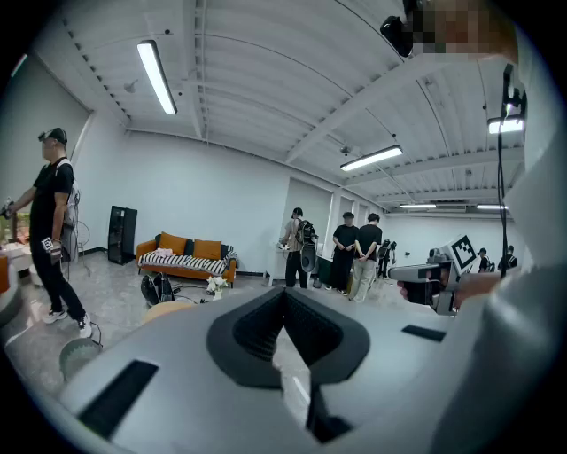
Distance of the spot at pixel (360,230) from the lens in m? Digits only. 2.31
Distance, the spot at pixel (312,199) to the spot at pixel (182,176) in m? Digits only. 3.07
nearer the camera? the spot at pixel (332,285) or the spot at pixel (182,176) spot at pixel (182,176)
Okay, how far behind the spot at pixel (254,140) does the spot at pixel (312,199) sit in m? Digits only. 1.08
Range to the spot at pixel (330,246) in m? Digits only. 3.84
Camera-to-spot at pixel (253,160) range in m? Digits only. 2.72
